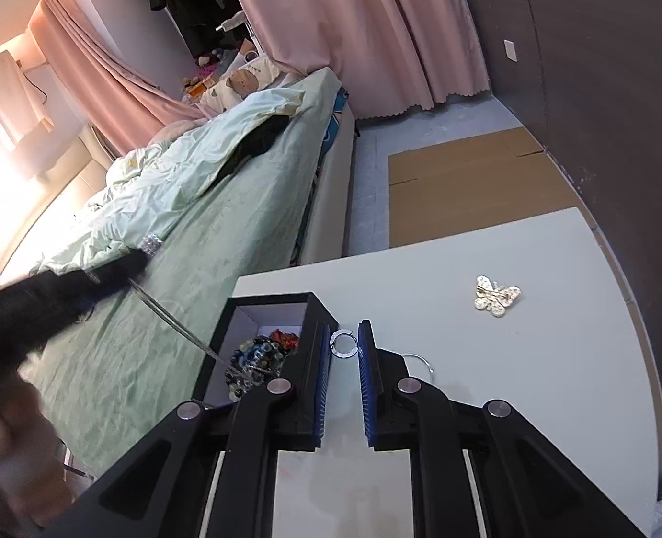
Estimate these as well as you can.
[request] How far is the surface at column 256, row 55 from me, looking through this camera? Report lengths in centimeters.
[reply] ~143.3 cm
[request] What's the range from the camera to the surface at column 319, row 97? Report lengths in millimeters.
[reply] ~977 mm
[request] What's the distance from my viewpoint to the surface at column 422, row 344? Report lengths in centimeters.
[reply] ~23.9 cm
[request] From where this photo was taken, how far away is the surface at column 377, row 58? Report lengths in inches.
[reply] ~47.0 in
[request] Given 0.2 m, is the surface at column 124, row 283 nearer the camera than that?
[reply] yes
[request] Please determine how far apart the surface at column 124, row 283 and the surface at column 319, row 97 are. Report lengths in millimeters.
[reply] ~1063 mm
